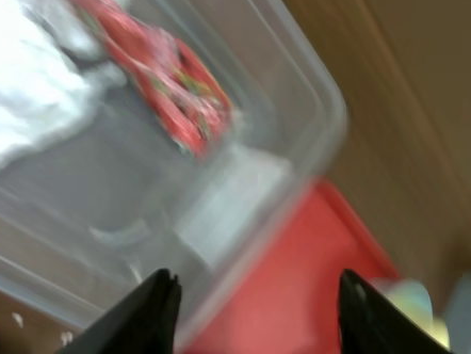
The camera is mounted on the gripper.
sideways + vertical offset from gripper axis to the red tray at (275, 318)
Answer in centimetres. 1.7 cm to the right, then 22.0 cm down.
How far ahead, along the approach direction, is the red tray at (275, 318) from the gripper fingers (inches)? Approximately 6.8 in.
